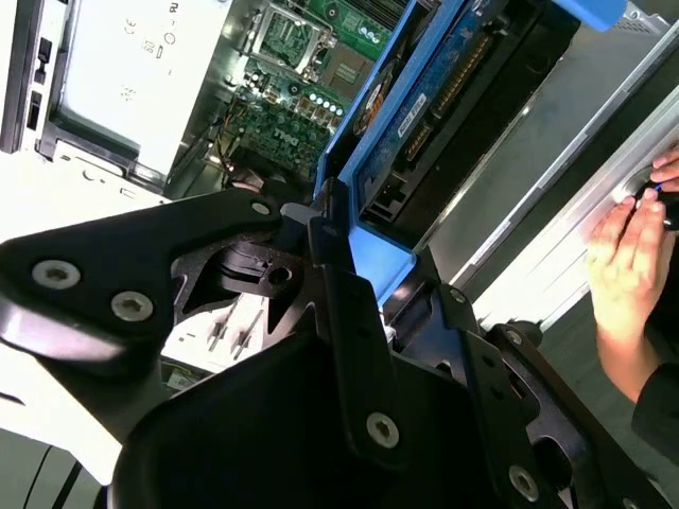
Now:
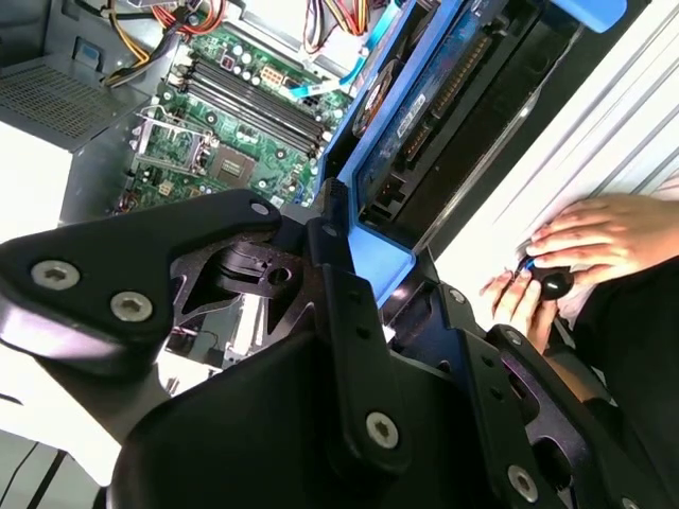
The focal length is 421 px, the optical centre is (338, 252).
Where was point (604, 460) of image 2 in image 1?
on the gripper
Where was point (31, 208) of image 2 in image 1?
[172, 70]
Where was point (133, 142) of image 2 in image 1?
[250, 33]
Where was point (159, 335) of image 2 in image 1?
on the gripper
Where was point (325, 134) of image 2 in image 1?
hidden
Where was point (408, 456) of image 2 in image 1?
on the gripper
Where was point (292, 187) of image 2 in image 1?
hidden
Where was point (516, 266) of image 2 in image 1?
[633, 196]
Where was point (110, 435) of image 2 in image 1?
on the gripper
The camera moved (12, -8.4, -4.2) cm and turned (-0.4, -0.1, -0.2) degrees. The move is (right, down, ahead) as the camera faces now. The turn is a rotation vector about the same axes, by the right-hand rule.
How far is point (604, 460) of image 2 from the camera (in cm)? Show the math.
In image 1: it moves with the camera, so can't triangulate
Depth ≈ 8.8 cm
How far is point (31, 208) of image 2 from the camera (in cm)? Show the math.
In image 1: (172, 70)
Lens distortion: small
With the camera's turn undone = (172, 70) rotated by (0.4, 0.1, 0.2) degrees = (173, 66)
Shift in x = 173 − 31 = 142 px
Pixels from centre = 173 − 338 = -165 px
Depth = (focal length × move right − pixels from centre × move ahead) ÷ shift = (421 × 12 − (-165) × (-4.2)) ÷ 142 = (5052 − 693) ÷ 142 = 4359 ÷ 142 = 30.7 cm
